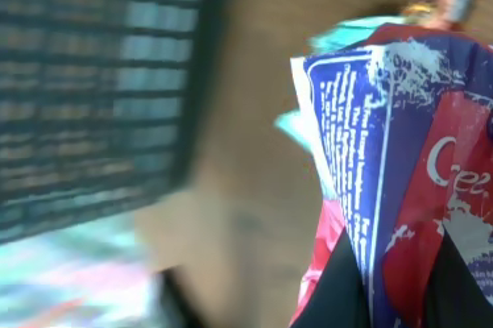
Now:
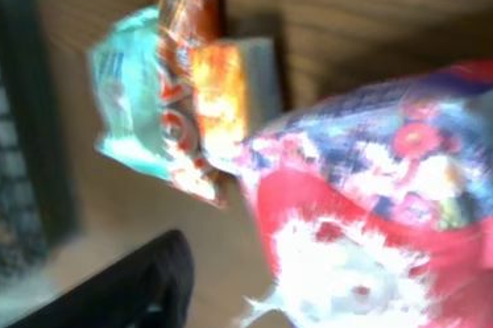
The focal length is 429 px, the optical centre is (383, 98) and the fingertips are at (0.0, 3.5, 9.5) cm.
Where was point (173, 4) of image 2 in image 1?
[420, 20]
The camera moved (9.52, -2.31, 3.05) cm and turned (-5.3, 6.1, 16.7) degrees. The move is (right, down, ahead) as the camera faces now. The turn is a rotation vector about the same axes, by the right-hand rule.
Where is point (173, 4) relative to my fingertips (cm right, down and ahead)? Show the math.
In image 1: (420, 20)
Lens distortion: small
With the camera's turn undone = (420, 20) rotated by (5.3, -6.1, -16.7) degrees = (345, -22)
Shift in x = 345 − 173 = 172 px
Pixels from centre = 345 − 383 = -38 px
Depth = (focal length × move right − pixels from centre × move ahead) / shift = (429 × 9.52 − (-38) × 3.05) / 172 = (4084.08 − (-115.9)) / 172 = 4199.98 / 172 = 24.4 cm
Right of the camera ≈ -12.1 cm
Down from the camera ≈ -5.4 cm
From the fingertips = (right, down, depth) − fingertips = (-12.1, -5.4, 24.4) − (0.0, 3.5, 9.5) = (-12.1, -8.9, 14.9) cm
Between the fingers? no
